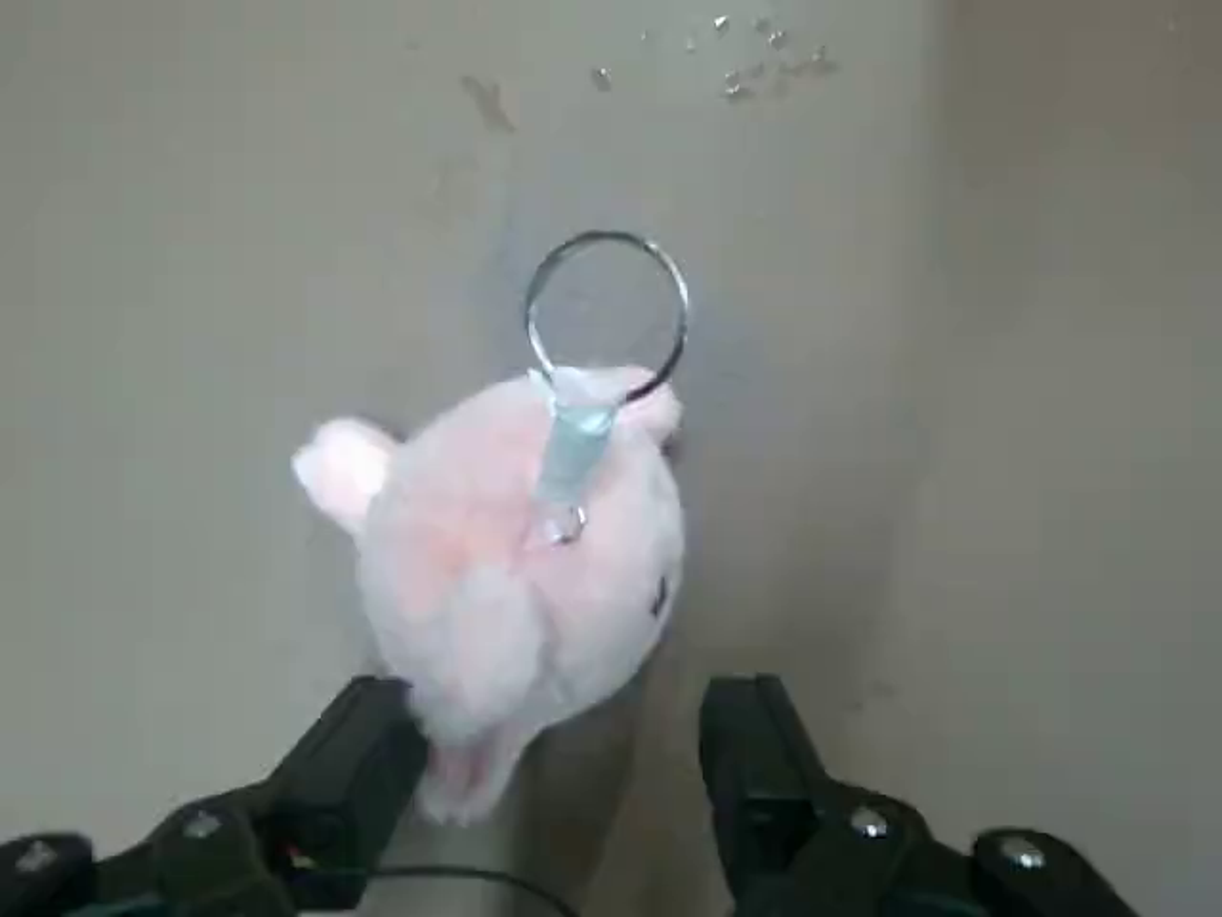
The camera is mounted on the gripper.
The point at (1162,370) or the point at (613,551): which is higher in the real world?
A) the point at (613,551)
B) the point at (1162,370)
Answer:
A)
